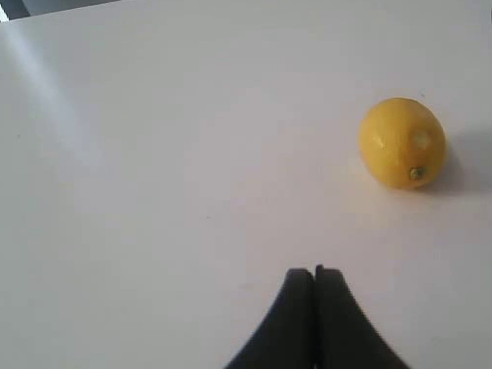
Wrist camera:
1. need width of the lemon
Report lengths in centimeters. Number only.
5.4
